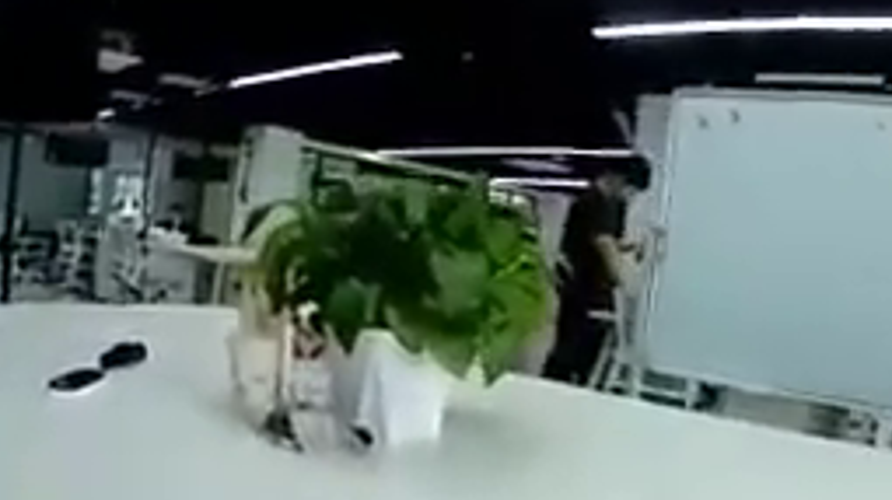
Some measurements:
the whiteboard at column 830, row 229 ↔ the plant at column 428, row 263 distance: 89.7 cm
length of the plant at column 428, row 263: 35.7 cm
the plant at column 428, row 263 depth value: 76.4 cm
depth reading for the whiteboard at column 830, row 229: 132.4 cm
